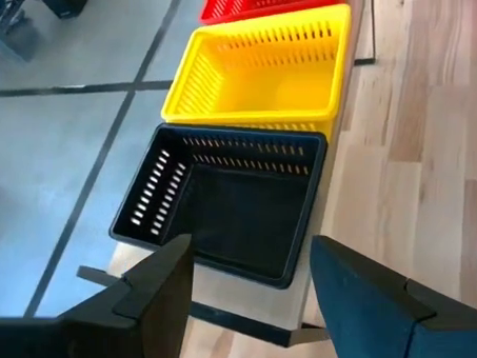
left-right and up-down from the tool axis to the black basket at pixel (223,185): Left by 1.5cm, down by 4.5cm
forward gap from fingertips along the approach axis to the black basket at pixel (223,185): 19.9cm
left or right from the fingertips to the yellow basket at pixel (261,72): Right
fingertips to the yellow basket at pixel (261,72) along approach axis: 28.3cm
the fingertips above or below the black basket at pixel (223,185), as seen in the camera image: Below
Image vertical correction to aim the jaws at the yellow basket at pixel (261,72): Up
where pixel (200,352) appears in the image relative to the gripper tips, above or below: Below
